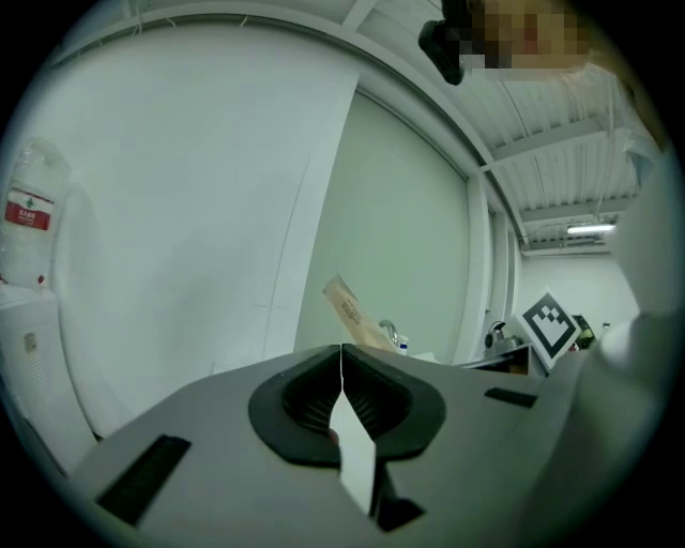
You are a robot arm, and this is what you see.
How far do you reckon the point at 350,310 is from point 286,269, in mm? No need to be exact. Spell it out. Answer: Three hundred thirty-three millimetres
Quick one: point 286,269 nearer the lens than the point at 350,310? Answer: Nope
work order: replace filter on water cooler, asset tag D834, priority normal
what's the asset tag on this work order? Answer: the asset tag is D834.
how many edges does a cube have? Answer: twelve edges
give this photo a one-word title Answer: gripper
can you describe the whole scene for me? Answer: it's a fisheye view from a gripper, with its dark jaws at the bottom, in a white room with a beamed ceiling. a big clear water bottle with a red label sits on a white dispenser at the left, and a black and white square marker is on the right. part of a person with a blurred face shows at the top right.
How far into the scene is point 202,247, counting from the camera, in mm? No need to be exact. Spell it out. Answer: Three hundred seventy millimetres
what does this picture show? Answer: a wide fisheye view past a gripper's dark jaws into a white room with a water dispenser, a patterned marker and part of a person.
